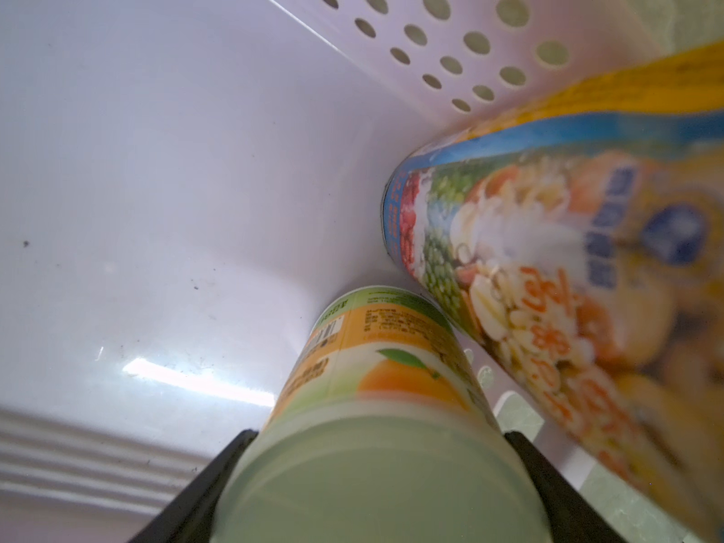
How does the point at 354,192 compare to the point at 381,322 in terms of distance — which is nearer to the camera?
the point at 381,322

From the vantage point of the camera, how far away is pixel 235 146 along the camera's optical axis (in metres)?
0.13

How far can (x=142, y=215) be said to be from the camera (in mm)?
129

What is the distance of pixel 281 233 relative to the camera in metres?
0.14

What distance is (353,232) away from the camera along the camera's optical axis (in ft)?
0.48

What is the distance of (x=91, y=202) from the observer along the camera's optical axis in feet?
0.41

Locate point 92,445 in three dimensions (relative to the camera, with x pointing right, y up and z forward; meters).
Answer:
(-0.124, -0.075, 0.147)

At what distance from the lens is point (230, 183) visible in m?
0.13

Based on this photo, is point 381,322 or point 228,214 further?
point 228,214

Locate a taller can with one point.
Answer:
(543,282)

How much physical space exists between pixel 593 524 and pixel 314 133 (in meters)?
0.14

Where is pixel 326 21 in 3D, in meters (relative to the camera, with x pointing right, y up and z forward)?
(-0.013, 0.091, 0.120)

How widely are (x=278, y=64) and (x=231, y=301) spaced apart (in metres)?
0.10

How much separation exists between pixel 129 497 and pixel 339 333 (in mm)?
148

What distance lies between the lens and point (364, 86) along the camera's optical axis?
133 mm

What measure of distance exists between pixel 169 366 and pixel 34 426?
58mm

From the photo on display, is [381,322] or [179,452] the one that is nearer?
[381,322]

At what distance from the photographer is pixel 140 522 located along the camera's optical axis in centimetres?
16.0
